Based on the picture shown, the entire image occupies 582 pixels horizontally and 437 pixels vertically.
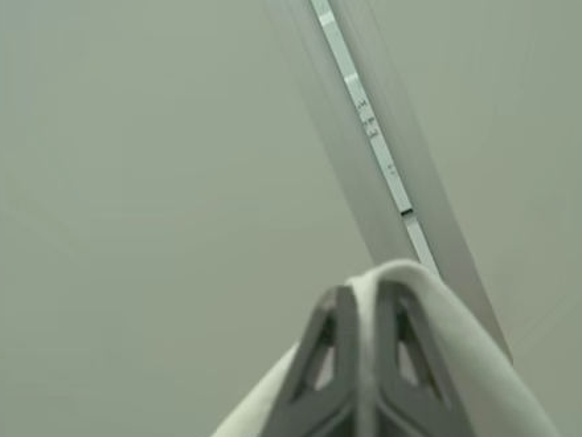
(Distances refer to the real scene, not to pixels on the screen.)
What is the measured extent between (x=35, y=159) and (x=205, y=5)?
19.0 cm

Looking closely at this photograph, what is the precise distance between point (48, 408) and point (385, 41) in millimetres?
421

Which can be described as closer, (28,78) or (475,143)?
(475,143)

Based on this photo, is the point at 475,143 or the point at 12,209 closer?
the point at 475,143

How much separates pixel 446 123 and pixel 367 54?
7.6 centimetres

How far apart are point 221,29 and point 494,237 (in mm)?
251

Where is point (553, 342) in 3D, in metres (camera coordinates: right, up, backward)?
(0.181, -0.085, -0.432)

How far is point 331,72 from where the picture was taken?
1.564 ft

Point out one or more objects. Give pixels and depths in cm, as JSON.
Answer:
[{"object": "slanted metal strip", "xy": [345, 69], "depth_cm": 47.3}]

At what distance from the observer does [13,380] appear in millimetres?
589

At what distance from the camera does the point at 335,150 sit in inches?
18.75

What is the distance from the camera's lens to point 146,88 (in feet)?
1.693

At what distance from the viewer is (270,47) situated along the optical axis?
0.488 m

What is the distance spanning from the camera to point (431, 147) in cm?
45.3

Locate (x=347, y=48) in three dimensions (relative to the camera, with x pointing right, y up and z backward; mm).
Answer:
(42, 121, -472)

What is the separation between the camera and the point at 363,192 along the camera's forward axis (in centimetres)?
46.9

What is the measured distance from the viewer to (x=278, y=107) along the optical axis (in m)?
0.489
